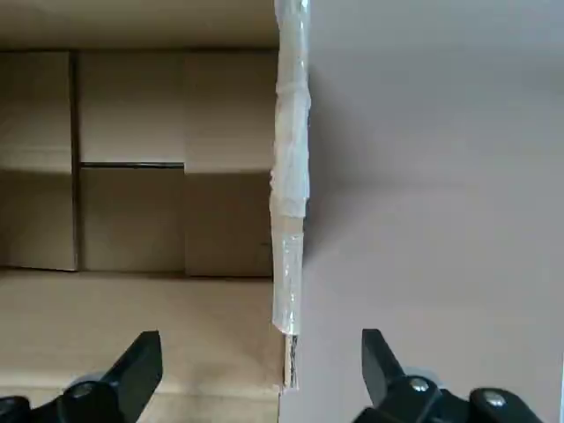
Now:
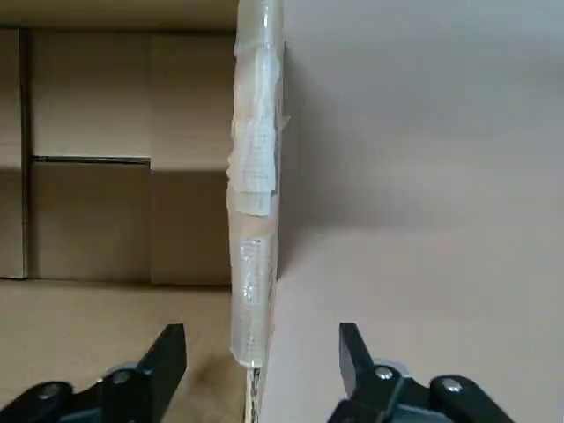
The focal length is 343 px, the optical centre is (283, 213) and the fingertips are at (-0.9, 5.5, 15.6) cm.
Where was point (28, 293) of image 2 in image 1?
[79, 283]
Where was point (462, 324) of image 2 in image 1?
[466, 309]
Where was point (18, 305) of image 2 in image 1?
[73, 293]
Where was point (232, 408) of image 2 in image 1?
[272, 368]
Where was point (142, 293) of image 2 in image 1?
[179, 283]
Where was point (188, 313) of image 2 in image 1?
[220, 299]
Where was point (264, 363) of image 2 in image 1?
[299, 332]
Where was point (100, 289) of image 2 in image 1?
[141, 280]
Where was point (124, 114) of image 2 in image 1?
[161, 123]
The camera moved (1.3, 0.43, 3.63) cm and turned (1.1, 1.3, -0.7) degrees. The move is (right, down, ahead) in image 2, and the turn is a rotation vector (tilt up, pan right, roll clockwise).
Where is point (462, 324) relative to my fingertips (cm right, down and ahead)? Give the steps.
Same point in image 1: (466, 309)
Lens distortion: small
Corrected for the turn = (466, 309) rotated by (-1.1, -1.3, 0.7) degrees = (456, 317)
Shift in y = 317 - 324 = -7 px, too small to triangulate
Depth by eye: about 31.7 cm
Right of the camera: about 16.8 cm
Down from the camera: about 10.5 cm
Offset = (right, down, depth) - fingertips = (16.8, 10.5, 31.7) - (-0.9, 5.5, 15.6) = (17.7, 5.0, 16.1) cm
Between the fingers? no
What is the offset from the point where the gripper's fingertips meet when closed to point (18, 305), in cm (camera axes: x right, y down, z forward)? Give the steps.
Same point in image 1: (73, 293)
Lens distortion: small
Corrected for the turn = (73, 293) rotated by (-1.1, -1.3, 0.7) degrees = (60, 299)
Shift in x = 60 - 18 = 42 px
Pixels from centre = 60 - 283 = -223 px
Depth = (focal length * move right - pixels from centre * move ahead) / shift = (343 * 1.3 - (-223) * 3.63) / 42 = (445.9 - (-809.49)) / 42 = 1255.39 / 42 = 29.9 cm
Right of the camera: about -23.3 cm
Down from the camera: about 8.2 cm
Offset = (right, down, depth) - fingertips = (-23.3, 8.2, 29.9) - (-0.9, 5.5, 15.6) = (-22.4, 2.7, 14.3) cm
Between the fingers? no
